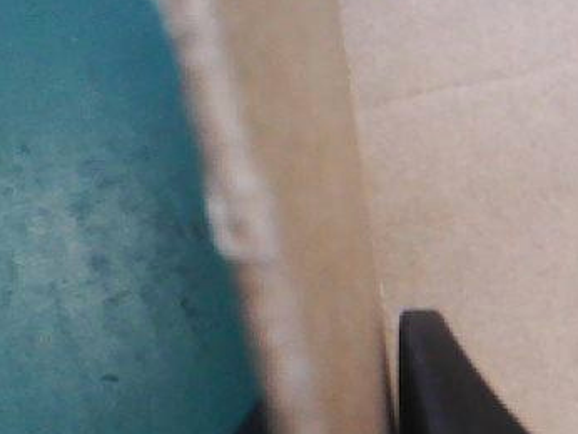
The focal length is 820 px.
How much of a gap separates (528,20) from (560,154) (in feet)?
0.10

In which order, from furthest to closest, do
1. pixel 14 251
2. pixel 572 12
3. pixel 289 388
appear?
pixel 14 251 > pixel 572 12 > pixel 289 388

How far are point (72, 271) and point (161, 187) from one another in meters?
0.03

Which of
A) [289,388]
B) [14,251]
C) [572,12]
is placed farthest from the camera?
[14,251]

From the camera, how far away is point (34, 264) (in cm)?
20.1

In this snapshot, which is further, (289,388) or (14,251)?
(14,251)

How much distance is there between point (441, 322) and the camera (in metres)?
0.11

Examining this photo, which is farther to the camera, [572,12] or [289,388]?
[572,12]

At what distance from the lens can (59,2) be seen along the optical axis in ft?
0.62

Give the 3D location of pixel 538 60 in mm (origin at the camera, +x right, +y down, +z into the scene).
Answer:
(54, -34, 175)

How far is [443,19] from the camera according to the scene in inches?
6.88

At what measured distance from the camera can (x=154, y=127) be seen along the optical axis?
19.3cm

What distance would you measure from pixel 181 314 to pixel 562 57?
106mm

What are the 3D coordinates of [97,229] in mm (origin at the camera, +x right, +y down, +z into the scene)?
(-44, 3, 198)

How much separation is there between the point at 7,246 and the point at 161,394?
0.05 m

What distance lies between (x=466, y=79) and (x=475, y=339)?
0.203 ft

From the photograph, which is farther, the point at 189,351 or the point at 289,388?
the point at 189,351

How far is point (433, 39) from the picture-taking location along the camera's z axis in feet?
0.58

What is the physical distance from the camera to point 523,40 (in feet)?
0.57

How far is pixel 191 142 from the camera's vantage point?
0.19m

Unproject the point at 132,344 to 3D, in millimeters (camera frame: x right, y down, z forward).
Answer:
(-37, 30, 207)

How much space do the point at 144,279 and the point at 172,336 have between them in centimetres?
1.5

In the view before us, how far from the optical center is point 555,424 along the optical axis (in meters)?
0.20
